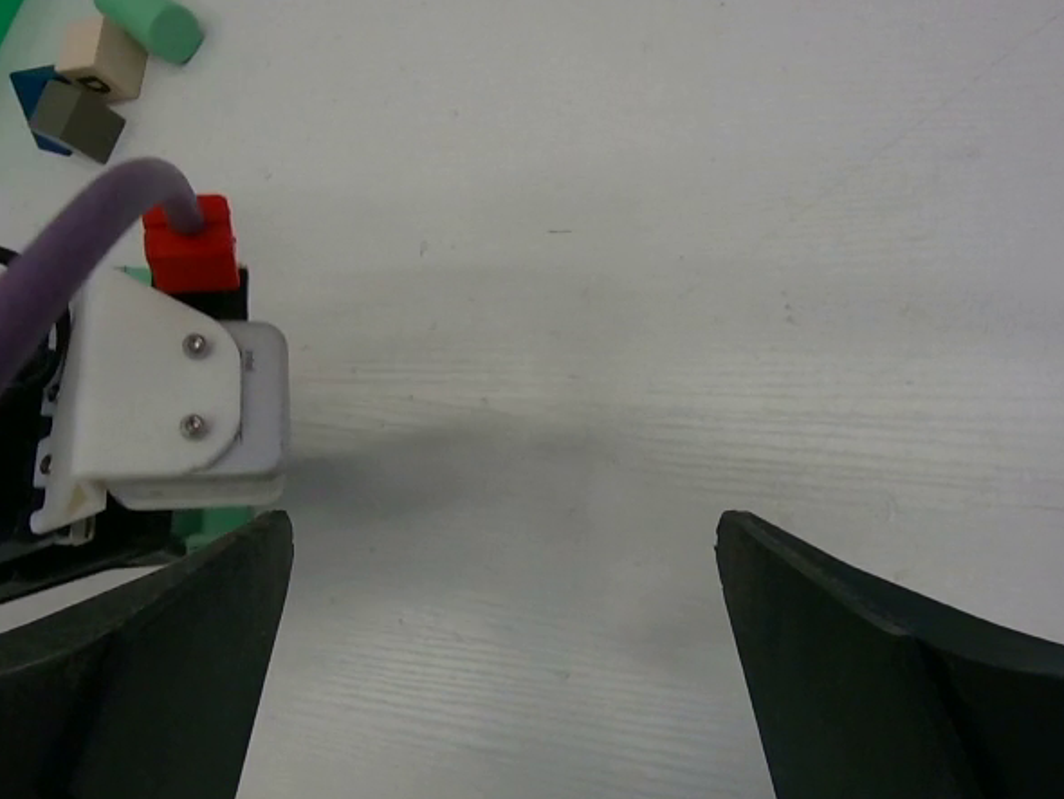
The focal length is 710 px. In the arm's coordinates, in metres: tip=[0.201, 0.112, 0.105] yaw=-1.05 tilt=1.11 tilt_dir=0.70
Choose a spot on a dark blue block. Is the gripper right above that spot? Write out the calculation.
Dark blue block: pixel (27, 82)
Spot straight below the gripper: (621, 538)
Offset right in the image ≈ -0.315 m
Offset up in the image ≈ 0.251 m
Image right, in the arm's axes = (cos(yaw), sin(yaw)) = (cos(-1.05), sin(-1.05)) = (0.498, -0.867)
Image up, in the arm's axes = (-sin(yaw), cos(yaw)) = (0.867, 0.498)
Move = offset right * image right + offset up * image up = -0.315 * (0.498, -0.867) + 0.251 * (0.867, 0.498) = (0.061, 0.398) m
New position = tip + move = (0.201, 0.112) + (0.061, 0.398) = (0.262, 0.510) m
Distance to move = sqrt(0.061^2 + 0.398^2) = 0.403 m
Lined up (within 0.02 m)? 0.403 >= 0.02, so no
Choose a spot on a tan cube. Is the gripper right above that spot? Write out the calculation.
Tan cube: pixel (100, 56)
Spot straight below the gripper: (621, 538)
Offset right in the image ≈ -0.263 m
Offset up in the image ≈ 0.252 m
Image right, in the arm's axes = (cos(yaw), sin(yaw)) = (cos(-1.05), sin(-1.05)) = (0.498, -0.867)
Image up, in the arm's axes = (-sin(yaw), cos(yaw)) = (0.867, 0.498)
Move = offset right * image right + offset up * image up = -0.263 * (0.498, -0.867) + 0.252 * (0.867, 0.498) = (0.088, 0.354) m
New position = tip + move = (0.201, 0.112) + (0.088, 0.354) = (0.289, 0.466) m
Distance to move = sqrt(0.088^2 + 0.354^2) = 0.365 m
Lined up (within 0.02 m)? 0.365 >= 0.02, so no
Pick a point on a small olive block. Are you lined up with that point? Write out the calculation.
Small olive block: pixel (73, 118)
Spot straight below the gripper: (621, 538)
Offset right in the image ≈ -0.275 m
Offset up in the image ≈ 0.219 m
Image right, in the arm's axes = (cos(yaw), sin(yaw)) = (cos(-1.05), sin(-1.05)) = (0.498, -0.867)
Image up, in the arm's axes = (-sin(yaw), cos(yaw)) = (0.867, 0.498)
Move = offset right * image right + offset up * image up = -0.275 * (0.498, -0.867) + 0.219 * (0.867, 0.498) = (0.053, 0.347) m
New position = tip + move = (0.201, 0.112) + (0.053, 0.347) = (0.254, 0.459) m
Distance to move = sqrt(0.053^2 + 0.347^2) = 0.351 m
Lined up (within 0.02 m)? 0.351 >= 0.02, so no
